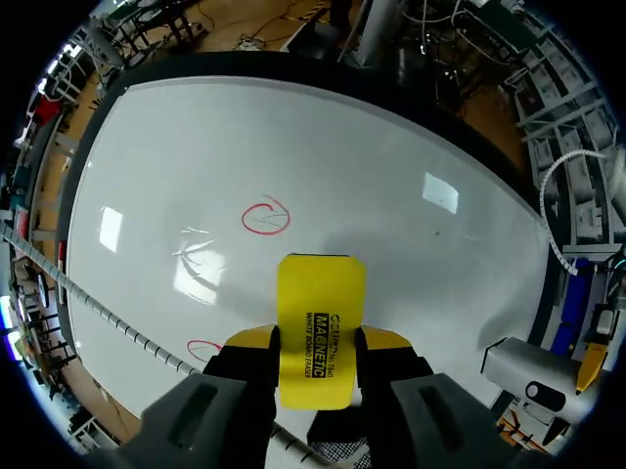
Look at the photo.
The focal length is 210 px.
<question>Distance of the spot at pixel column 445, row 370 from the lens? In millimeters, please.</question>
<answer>187</answer>
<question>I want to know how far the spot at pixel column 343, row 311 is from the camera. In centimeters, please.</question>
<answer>9.7</answer>
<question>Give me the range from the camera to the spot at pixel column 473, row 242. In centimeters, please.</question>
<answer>19.4</answer>
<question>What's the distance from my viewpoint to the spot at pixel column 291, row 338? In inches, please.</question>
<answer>3.7</answer>
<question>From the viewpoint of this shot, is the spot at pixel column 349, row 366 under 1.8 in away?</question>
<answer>no</answer>
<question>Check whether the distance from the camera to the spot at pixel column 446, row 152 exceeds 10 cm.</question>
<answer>yes</answer>
